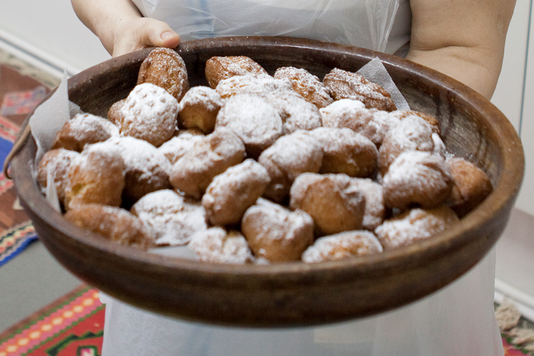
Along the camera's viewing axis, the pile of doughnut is 0.621 metres out.
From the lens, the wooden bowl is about 0.517 metres away.
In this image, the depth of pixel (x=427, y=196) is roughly 0.617 metres.
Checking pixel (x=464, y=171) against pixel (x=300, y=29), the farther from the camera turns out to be pixel (x=300, y=29).
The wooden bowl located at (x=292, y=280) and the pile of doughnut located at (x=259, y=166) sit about 0.134 metres from each other.
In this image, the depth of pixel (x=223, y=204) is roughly 0.603 metres.
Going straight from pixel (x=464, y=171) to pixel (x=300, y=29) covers 0.348 metres.
